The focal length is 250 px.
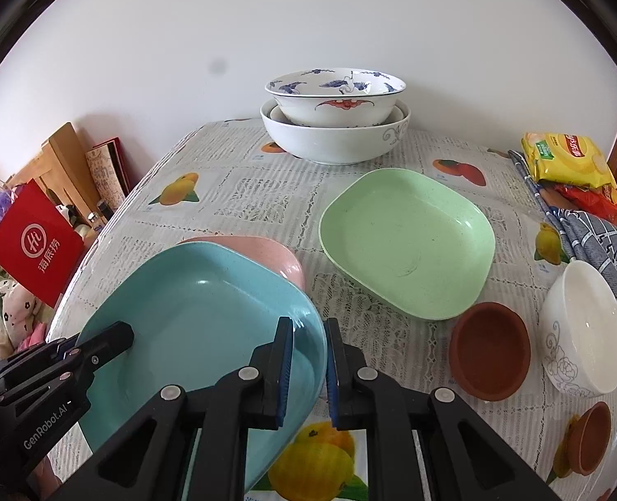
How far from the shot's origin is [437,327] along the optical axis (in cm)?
17.1

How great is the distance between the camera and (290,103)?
246 millimetres

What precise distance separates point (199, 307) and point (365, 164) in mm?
260

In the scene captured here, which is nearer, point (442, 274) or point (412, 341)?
point (412, 341)

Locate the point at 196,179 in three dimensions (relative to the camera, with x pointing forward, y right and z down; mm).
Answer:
(315, -153, -100)

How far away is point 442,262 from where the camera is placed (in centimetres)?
20.6

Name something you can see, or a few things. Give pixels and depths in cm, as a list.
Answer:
- teal plate (203,309): 14.1 cm
- stacked bowls (335,118): 24.5 cm
- green plate (404,244): 22.0 cm

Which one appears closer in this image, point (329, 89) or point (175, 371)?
point (175, 371)

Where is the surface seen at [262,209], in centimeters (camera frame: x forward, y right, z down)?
(26.3, -4.8, -4.4)

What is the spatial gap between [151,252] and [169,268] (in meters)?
0.121

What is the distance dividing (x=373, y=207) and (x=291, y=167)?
5.05 inches

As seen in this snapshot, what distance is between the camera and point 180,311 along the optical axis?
14.2cm

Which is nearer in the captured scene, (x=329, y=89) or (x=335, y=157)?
(x=335, y=157)

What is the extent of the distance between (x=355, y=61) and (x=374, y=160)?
0.194 metres

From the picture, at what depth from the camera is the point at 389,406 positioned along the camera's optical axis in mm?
59

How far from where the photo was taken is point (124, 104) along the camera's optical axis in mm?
426

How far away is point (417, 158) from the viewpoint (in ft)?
1.029

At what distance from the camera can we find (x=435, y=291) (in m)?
0.190
